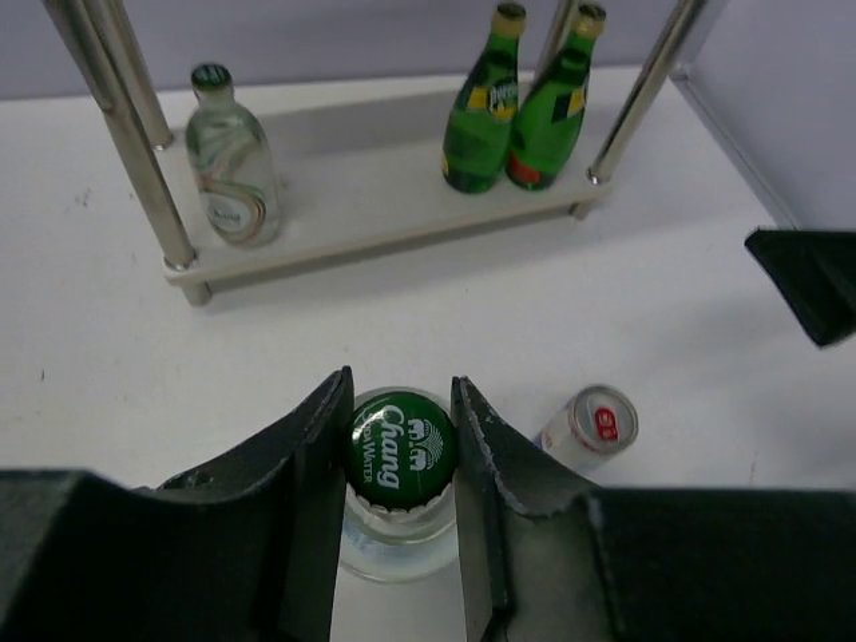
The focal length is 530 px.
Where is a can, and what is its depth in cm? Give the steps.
Pixel: (595, 427)
Edges: (565, 405), (614, 454)
Apparent span = √((614 - 565)² + (454 - 405)²) = 69 px
Real span ≈ 4.8 cm
Depth = focal length · real span / apparent span = 530 · 4.8 / 69 = 36.9 cm
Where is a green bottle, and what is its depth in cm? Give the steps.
Pixel: (486, 103)
Edges: (460, 91), (516, 103)
Apparent span = √((516 - 460)² + (103 - 91)²) = 57 px
Real span ≈ 5.3 cm
Depth = focal length · real span / apparent span = 530 · 5.3 / 57 = 49.3 cm
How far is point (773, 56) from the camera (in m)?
0.76
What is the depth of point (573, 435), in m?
0.38
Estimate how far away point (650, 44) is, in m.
0.83
